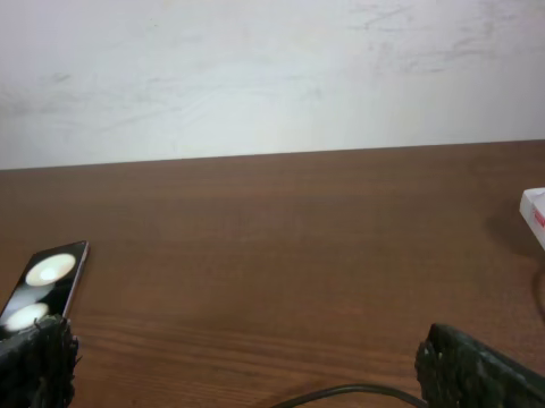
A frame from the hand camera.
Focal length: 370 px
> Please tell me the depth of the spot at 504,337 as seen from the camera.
280mm
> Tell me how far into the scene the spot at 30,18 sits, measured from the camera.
595mm
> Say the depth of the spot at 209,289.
364mm
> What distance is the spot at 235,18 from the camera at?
543mm
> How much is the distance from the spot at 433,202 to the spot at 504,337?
199mm
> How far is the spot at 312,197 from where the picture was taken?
495mm
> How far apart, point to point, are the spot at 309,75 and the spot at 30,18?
482mm
